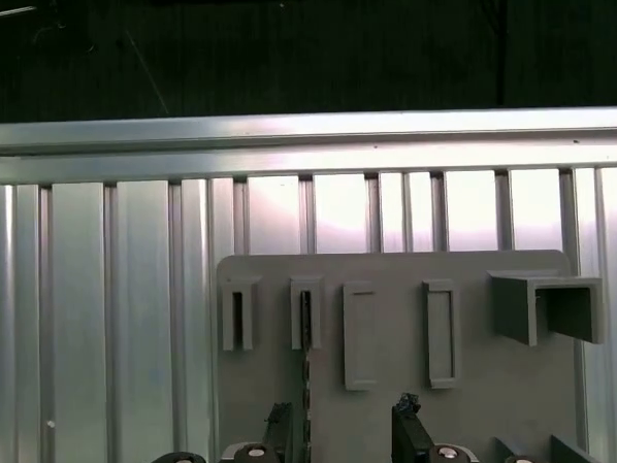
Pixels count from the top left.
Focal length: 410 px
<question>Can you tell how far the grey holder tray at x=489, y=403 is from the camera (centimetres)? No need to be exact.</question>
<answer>23 cm</answer>
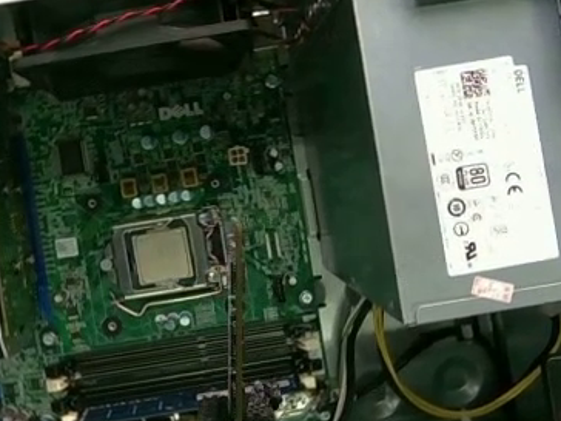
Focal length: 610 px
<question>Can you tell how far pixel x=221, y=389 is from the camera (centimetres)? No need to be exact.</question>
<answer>36 cm</answer>
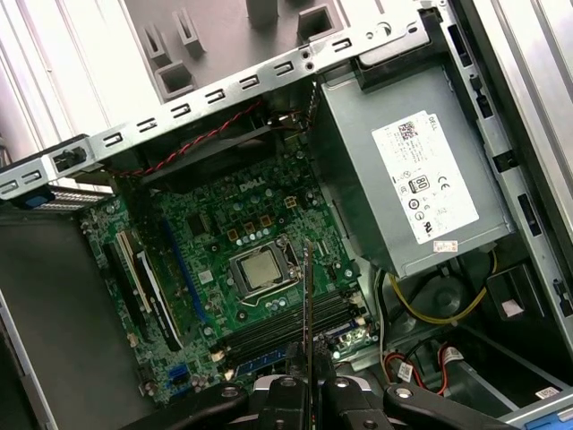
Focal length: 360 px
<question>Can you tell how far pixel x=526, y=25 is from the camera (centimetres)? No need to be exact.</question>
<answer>19 cm</answer>
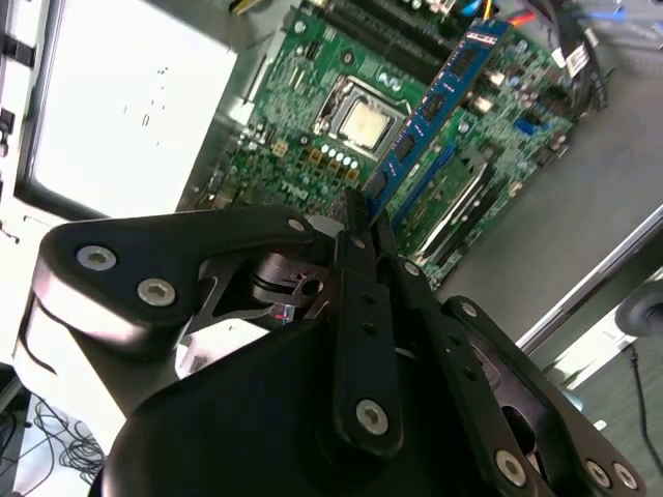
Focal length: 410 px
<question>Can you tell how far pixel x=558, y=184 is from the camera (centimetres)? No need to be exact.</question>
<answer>33 cm</answer>
